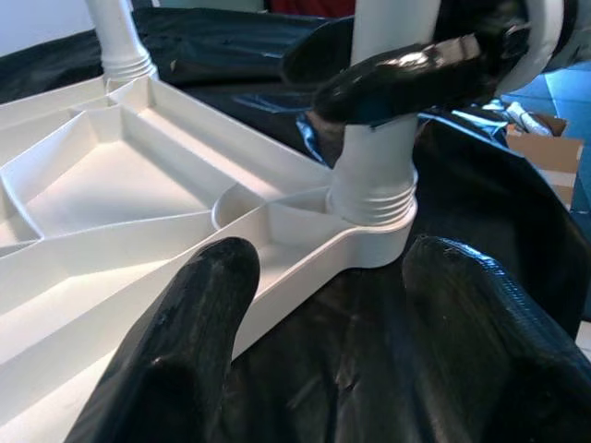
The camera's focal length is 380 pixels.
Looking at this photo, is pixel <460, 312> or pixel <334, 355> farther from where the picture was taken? pixel <334, 355>
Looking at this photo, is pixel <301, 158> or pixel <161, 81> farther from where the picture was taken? pixel <161, 81>
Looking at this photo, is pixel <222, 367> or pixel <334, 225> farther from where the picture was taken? pixel <334, 225>
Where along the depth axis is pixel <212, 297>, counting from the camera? 7.2 cm
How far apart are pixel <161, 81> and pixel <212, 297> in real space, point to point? 36.8 cm
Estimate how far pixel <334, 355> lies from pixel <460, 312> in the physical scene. 11.4 cm
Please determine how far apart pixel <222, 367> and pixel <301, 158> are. 18.6 cm
